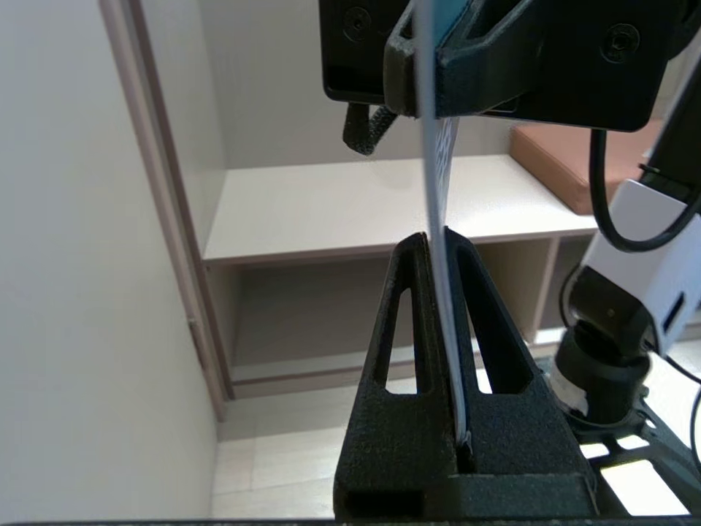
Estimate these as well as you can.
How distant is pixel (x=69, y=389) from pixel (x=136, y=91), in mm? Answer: The distance is about 438 millimeters.
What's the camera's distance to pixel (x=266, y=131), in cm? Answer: It's 132.9 centimeters away.
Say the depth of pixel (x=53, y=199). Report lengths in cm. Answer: The depth is 48.0 centimeters.
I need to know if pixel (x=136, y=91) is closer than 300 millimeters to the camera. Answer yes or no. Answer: no
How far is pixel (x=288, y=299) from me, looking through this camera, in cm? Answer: It's roughly 144.7 centimeters from the lens.
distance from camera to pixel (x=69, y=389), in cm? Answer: Looks like 47.0 centimeters.
